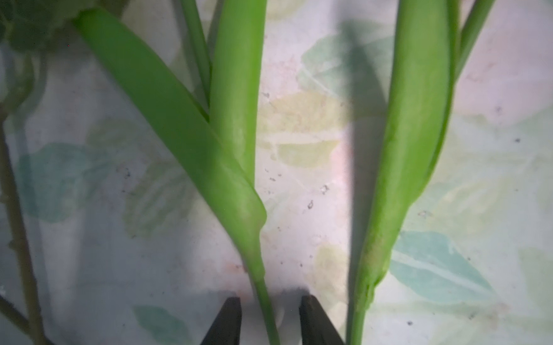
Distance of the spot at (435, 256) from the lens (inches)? 3.5 inches
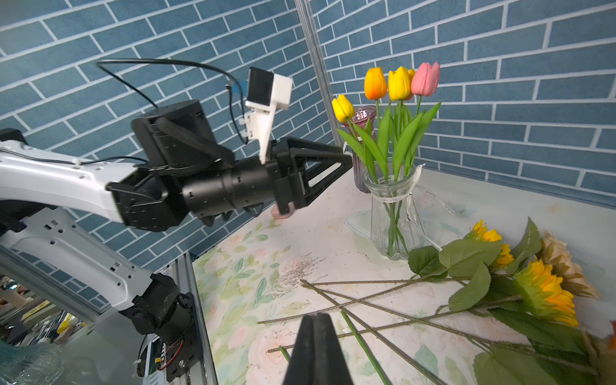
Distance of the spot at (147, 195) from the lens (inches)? 9.7 inches
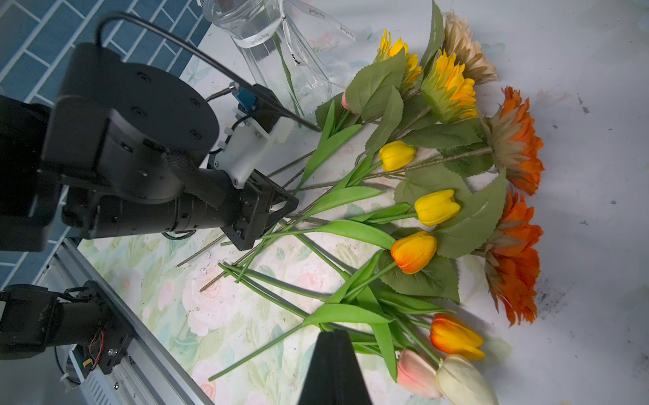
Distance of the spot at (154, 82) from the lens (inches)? 5.5 inches
